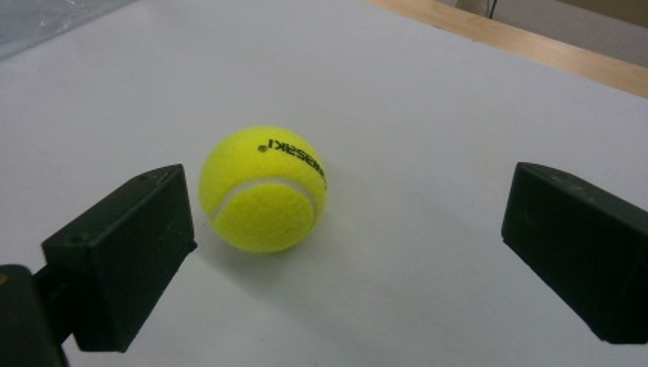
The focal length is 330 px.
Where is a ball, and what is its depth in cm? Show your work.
Location: (263, 188)
Opposite edges: (199, 188), (326, 188)
Apparent span = 326 - 199 = 127 px
Actual span ≈ 6.2 cm
Distance from the camera = focal length * actual span / apparent span = 330 * 6.2 / 127 = 16.1 cm
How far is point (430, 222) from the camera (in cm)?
21.0
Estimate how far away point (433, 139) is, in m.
0.253
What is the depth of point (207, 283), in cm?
18.1
